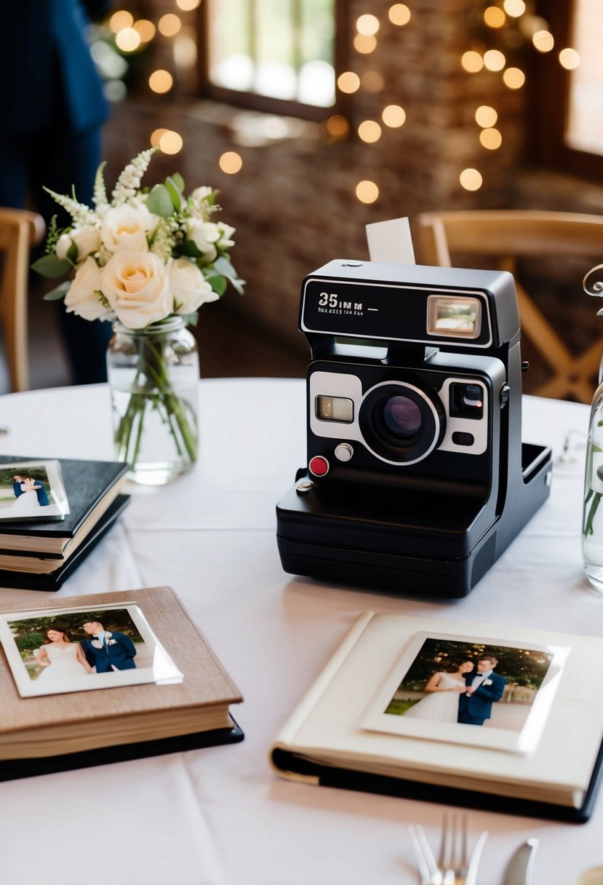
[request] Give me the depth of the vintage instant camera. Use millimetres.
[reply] 1037 millimeters
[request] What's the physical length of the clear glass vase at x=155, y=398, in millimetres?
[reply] 114 millimeters
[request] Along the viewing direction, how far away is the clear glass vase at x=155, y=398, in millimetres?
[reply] 1175 millimeters
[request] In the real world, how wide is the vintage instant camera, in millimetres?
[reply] 151 millimeters
